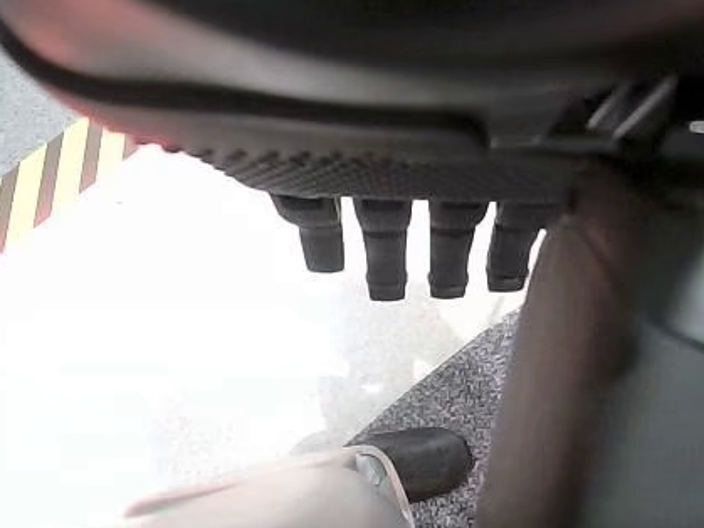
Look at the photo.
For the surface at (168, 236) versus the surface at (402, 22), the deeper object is the surface at (168, 236).
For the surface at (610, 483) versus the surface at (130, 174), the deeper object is the surface at (130, 174).
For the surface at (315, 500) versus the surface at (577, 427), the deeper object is the surface at (315, 500).
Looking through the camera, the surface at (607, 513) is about 58 mm away.
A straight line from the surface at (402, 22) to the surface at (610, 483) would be 57 mm long.
